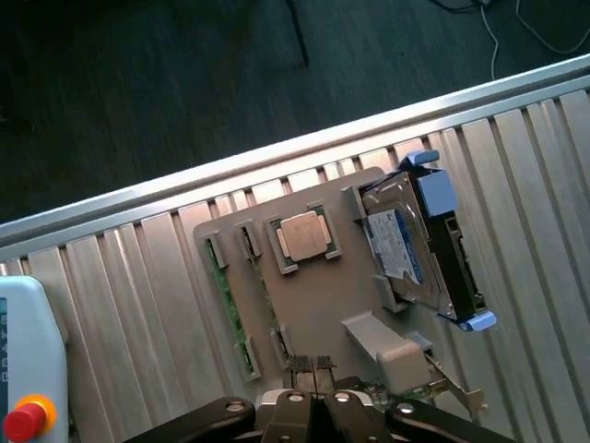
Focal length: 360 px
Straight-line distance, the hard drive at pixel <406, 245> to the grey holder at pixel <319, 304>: 13.3 cm.
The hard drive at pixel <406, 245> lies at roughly 27.0 cm from the camera.
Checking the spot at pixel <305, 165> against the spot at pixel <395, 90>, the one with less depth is the spot at pixel <305, 165>.
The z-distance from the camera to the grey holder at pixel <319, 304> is 37.1 cm.
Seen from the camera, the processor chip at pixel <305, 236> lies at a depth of 36.0 cm.
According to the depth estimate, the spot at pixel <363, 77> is 126.5 cm from the camera.
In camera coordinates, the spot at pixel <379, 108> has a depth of 125.9 cm.
